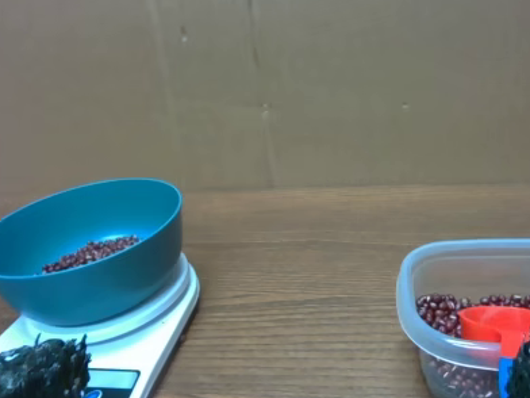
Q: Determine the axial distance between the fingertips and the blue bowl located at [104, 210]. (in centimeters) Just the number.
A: 32.9
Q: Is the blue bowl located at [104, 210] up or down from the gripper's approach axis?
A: down
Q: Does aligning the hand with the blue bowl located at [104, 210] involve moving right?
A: no
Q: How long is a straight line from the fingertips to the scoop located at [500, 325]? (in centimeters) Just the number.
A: 22.3
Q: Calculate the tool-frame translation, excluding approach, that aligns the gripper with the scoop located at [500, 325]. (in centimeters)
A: 12.5 right / 11.3 down
